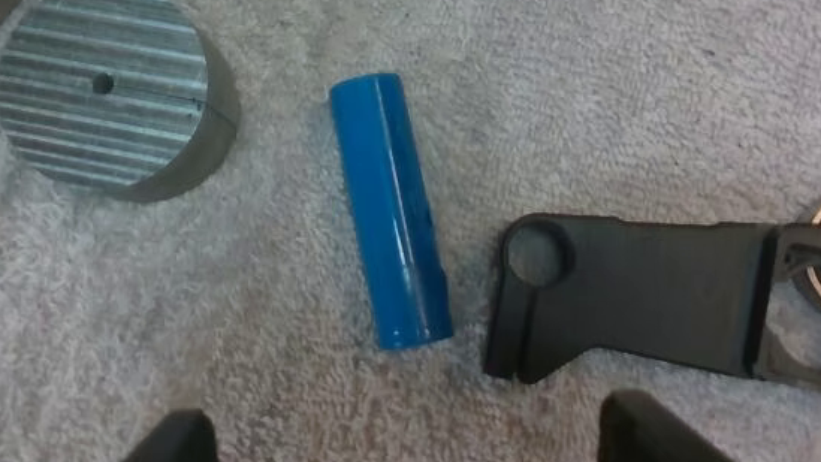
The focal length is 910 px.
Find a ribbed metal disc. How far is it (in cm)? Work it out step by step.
Position in the image: (100, 103)
Endpoints: (2, 50), (237, 129)
Span in the image = sqrt((237 - 2)^2 + (129 - 50)^2) = 248 px
True span ≈ 5.6 cm
Depth = focal length * true span / span in the image = 910 * 5.6 / 248 = 20.5 cm
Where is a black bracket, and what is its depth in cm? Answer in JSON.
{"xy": [642, 298], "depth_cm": 20.6}
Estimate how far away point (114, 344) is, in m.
0.227
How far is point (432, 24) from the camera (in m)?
0.231
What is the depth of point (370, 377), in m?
0.221
